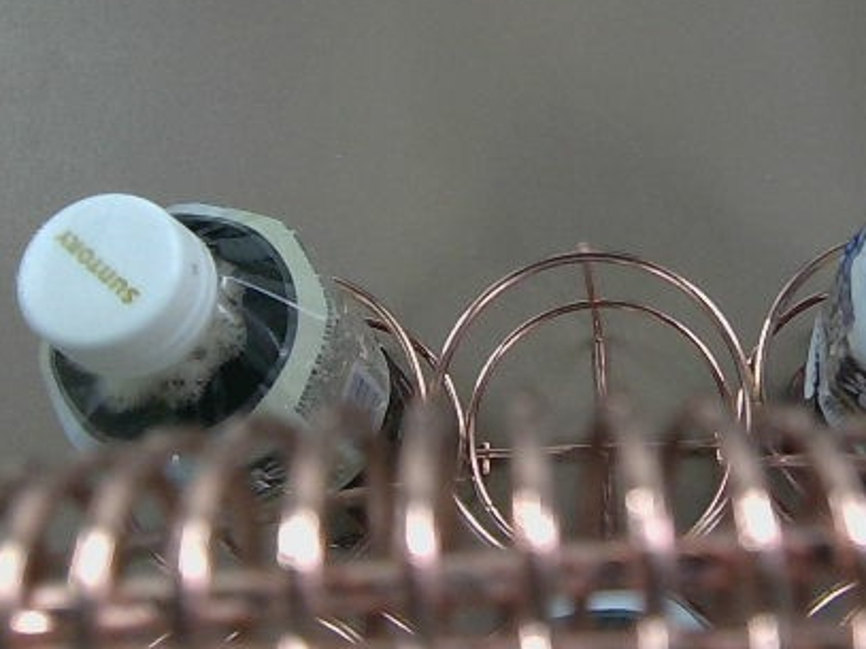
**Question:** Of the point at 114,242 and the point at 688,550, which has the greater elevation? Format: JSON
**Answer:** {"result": "point at 688,550"}

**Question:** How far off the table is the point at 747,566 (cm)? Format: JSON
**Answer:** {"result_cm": 25.9}

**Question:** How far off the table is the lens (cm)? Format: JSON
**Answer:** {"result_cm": 37.8}

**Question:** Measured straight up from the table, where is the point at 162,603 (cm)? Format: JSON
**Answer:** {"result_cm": 26.0}

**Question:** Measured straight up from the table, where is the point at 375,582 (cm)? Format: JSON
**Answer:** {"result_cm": 26.1}

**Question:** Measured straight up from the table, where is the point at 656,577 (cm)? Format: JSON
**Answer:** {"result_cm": 25.9}

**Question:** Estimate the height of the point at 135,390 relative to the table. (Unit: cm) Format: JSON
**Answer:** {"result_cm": 18.8}

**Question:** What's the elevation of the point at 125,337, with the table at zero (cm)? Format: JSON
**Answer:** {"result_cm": 21.3}

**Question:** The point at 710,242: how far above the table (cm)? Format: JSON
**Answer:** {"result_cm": 0.0}

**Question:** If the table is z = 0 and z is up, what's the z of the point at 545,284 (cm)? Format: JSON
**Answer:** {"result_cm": 0.0}

